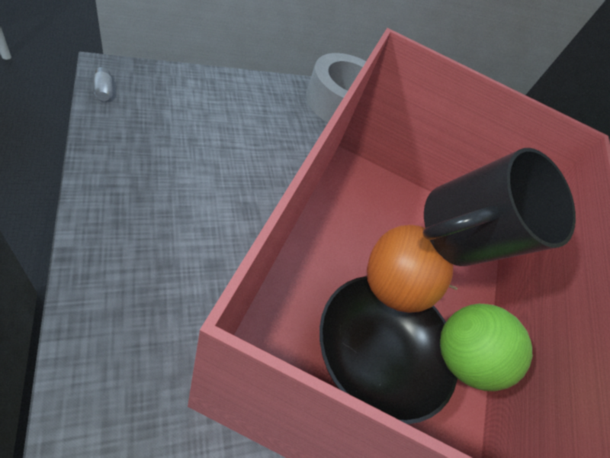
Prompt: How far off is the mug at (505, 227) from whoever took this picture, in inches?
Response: 10.8 in

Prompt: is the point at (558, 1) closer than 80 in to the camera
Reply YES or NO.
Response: YES

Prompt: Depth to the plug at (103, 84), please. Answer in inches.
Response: 18.7 in

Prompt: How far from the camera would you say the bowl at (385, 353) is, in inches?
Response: 15.3 in

